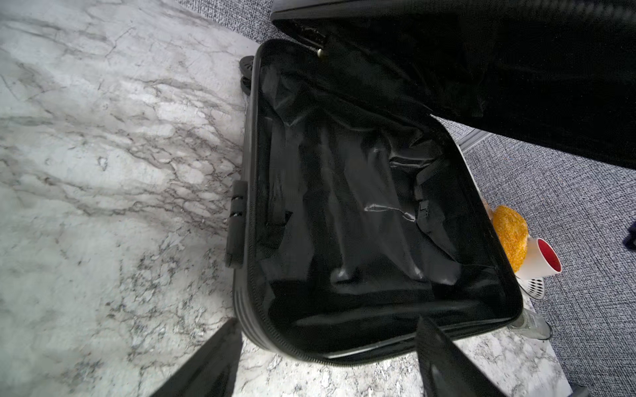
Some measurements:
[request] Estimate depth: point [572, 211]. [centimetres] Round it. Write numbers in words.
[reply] fifty-nine centimetres
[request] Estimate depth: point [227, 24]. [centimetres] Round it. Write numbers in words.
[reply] forty-five centimetres
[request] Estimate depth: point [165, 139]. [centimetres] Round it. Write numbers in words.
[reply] twenty-eight centimetres
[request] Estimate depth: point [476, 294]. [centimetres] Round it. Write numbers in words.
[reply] thirty-six centimetres
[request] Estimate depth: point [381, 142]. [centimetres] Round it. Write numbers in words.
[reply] forty-six centimetres
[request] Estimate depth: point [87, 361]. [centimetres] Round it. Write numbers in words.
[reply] eighteen centimetres
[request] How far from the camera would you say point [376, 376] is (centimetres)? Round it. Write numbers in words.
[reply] twenty-nine centimetres
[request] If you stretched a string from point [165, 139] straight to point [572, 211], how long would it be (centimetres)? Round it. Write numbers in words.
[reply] ninety-three centimetres
